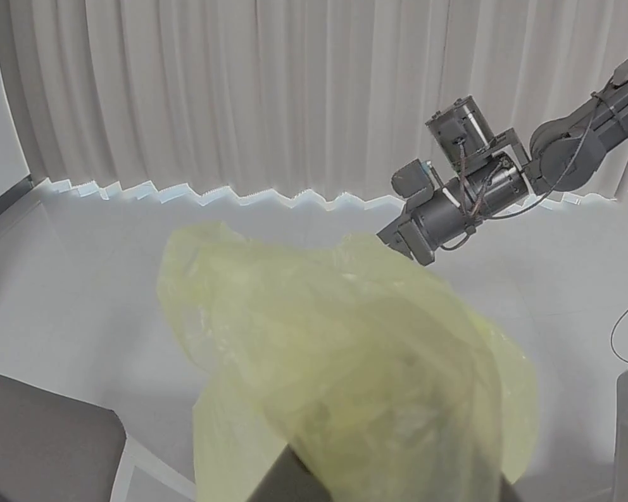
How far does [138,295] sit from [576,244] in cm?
178.1

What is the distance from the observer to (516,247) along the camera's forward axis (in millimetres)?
1230

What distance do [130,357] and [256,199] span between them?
2.972ft

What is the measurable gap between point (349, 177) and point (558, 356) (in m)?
1.09

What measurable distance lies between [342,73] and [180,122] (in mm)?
750

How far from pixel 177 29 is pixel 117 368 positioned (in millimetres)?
1233

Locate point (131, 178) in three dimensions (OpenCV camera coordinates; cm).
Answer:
(-94.9, -33.0, 159.8)

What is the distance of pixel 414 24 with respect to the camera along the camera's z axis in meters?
0.98

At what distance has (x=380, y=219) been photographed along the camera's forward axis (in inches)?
56.10

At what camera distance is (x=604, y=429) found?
63.7 cm

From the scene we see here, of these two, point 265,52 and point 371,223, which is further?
point 371,223

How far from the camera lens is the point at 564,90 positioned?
1.00 meters

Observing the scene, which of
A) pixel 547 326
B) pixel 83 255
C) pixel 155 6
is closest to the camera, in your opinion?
pixel 547 326

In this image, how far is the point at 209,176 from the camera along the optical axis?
5.118 ft

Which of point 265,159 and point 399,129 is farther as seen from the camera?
point 265,159

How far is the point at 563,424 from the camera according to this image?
27.10 inches

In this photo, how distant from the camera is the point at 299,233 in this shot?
138.1 centimetres

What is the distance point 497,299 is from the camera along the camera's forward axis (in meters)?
1.05

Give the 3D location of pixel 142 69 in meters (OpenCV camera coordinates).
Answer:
(-0.784, -0.743, 1.239)

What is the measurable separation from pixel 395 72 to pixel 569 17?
29.28 inches

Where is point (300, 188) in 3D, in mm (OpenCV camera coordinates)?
(-68, -293, 1558)

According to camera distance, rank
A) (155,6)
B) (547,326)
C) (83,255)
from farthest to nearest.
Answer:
1. (83,255)
2. (155,6)
3. (547,326)

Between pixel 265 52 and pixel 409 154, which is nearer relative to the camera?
pixel 265 52
